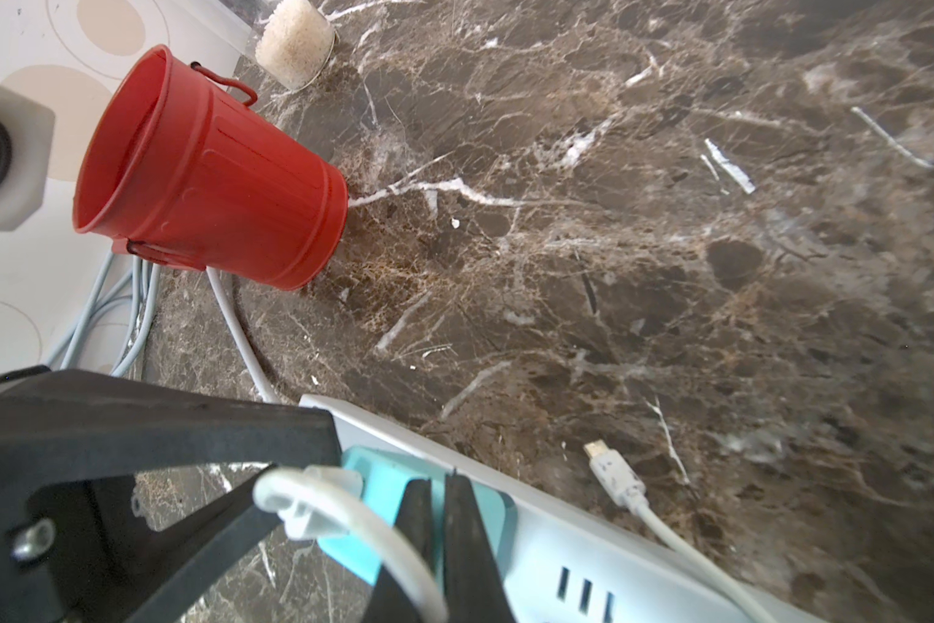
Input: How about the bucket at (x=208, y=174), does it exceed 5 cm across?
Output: Yes.
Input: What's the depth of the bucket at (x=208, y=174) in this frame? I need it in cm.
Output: 20.4
